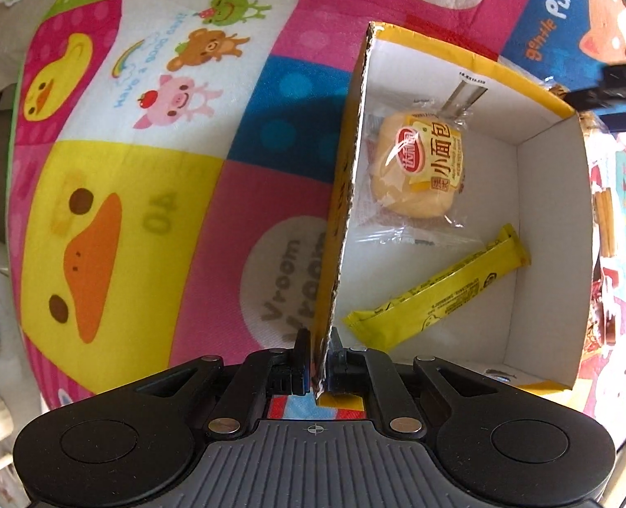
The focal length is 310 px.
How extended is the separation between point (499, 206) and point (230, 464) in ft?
0.68

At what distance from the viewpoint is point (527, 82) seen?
124 millimetres

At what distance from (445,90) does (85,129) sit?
287mm

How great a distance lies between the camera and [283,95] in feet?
0.67

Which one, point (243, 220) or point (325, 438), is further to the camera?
point (243, 220)

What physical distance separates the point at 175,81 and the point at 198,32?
6.3 cm

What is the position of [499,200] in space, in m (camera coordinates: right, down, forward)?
(0.127, -0.037, 0.180)

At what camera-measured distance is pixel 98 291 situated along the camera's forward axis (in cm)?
18.3

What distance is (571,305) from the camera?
0.13m

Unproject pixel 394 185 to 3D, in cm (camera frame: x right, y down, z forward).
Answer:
(4.4, -3.8, 16.2)

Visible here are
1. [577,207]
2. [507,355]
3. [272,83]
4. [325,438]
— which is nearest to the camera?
[325,438]

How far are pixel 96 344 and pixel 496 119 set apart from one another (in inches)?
12.68

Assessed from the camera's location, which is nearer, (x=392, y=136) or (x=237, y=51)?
(x=392, y=136)

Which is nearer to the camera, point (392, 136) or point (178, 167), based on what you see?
point (392, 136)

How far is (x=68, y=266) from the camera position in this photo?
18.4 centimetres

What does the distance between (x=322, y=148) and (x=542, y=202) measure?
0.497 feet

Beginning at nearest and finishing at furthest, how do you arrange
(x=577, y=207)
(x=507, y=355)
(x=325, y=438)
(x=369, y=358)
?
(x=325, y=438)
(x=369, y=358)
(x=577, y=207)
(x=507, y=355)

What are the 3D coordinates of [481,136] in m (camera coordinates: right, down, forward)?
(0.120, -0.085, 0.185)

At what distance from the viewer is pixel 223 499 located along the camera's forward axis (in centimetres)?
3.6

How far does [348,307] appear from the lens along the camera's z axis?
17.9 cm

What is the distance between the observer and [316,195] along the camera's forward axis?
199mm

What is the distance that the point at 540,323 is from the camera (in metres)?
0.15

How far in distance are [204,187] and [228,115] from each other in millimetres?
56
